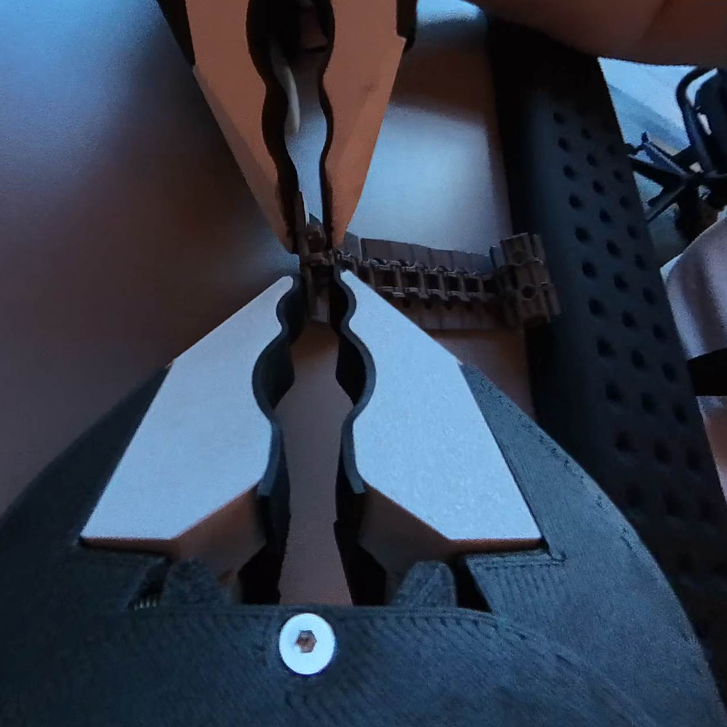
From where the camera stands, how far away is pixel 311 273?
0.14m

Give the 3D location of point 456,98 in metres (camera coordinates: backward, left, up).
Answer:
(-0.267, -0.054, 0.159)

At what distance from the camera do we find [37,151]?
13.3 centimetres

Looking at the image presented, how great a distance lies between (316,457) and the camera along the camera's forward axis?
15.6 centimetres

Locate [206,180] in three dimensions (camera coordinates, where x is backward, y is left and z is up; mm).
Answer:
(-163, 59, 70)

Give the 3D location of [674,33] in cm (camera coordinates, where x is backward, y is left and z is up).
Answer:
(-29.2, -19.3, 20.9)

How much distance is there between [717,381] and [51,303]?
314 millimetres

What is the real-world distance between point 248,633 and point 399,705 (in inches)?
0.67

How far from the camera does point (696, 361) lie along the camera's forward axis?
28.1cm

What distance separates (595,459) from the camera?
20.0 cm

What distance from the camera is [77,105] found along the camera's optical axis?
14.4cm

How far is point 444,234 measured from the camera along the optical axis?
22.4cm

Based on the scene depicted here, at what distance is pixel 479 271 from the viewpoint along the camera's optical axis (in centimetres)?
21.9

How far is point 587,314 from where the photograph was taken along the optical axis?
0.23 metres
